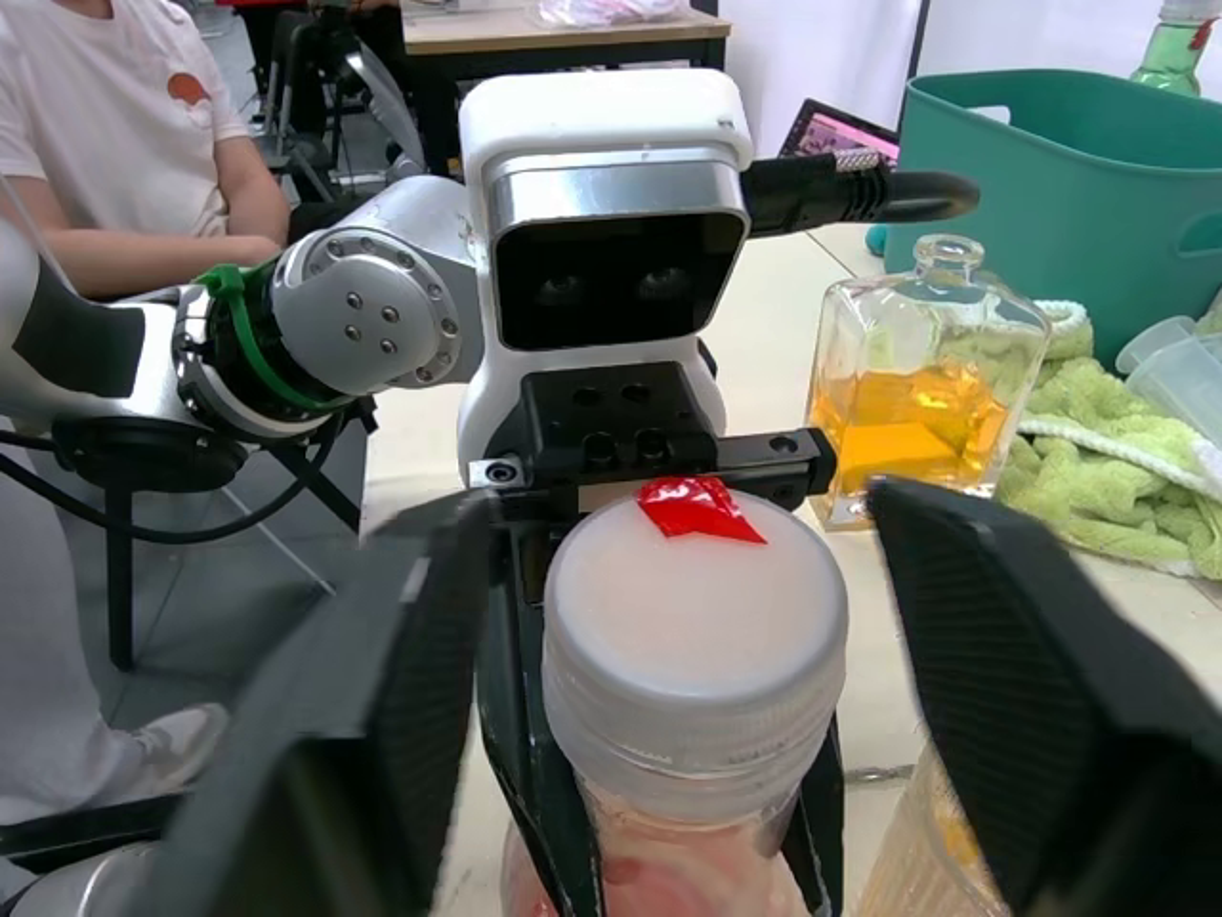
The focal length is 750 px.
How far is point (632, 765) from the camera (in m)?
0.090
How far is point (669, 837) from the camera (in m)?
0.100
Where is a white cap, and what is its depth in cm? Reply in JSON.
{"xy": [695, 583], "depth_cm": 9.7}
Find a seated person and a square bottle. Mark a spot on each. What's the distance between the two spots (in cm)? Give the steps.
Seated person: at (115, 115), depth ~ 93.7 cm
Square bottle: at (927, 373), depth ~ 34.4 cm
Difference across the image ~ 86.8 cm
Depth difference = 93.7 - 34.4 = 59.3 cm
Straight-line distance = sqrt(difference across the image**2 + depth difference**2) = sqrt(86.8**2 + 59.3**2) = 105.1 cm
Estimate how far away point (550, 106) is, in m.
0.116
